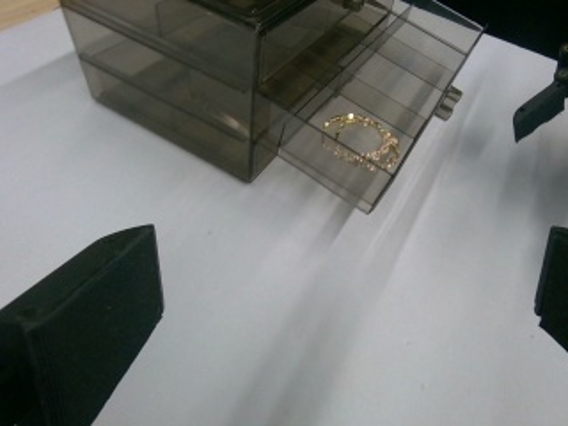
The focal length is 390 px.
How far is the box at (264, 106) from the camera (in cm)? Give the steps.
True size ~ 23.1 cm
Edge pixels: (110, 106), (448, 106)
Size in pixels = 448 - 110 = 338 px
Depth = focal length * true size / size in pixels = 390 * 23.1 / 338 = 26.7 cm
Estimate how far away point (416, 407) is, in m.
0.188
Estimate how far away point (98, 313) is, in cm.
6.7
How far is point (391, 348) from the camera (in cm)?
20.3
